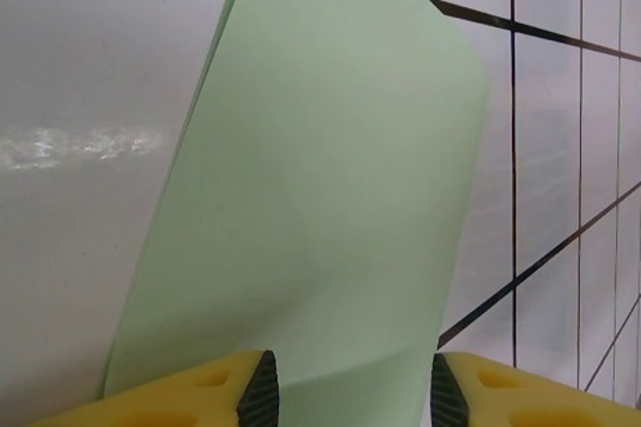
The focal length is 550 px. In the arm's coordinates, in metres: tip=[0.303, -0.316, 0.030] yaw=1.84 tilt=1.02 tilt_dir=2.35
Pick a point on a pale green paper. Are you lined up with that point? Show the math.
Pale green paper: at (303, 239)
Spot straight below the gripper: (262, 350)
Offset right in the image: about 0.012 m
Offset up in the image: about 0.021 m
Image right, in the arm's axes = (cos(yaw), sin(yaw)) = (cos(1.84), sin(1.84)) = (-0.266, 0.964)
Image up, in the arm's axes = (-sin(yaw), cos(yaw)) = (-0.964, -0.266)
Move = offset right * image right + offset up * image up = 0.012 * (-0.266, 0.964) + 0.021 * (-0.964, -0.266) = (-0.023, 0.006) m
New position = tip + move = (0.303, -0.316) + (-0.023, 0.006) = (0.280, -0.310) m
Distance to move = sqrt((-0.023)^2 + 0.006^2) = 0.024 m
Lined up (within 0.02 m)? 0.024 >= 0.02, so no
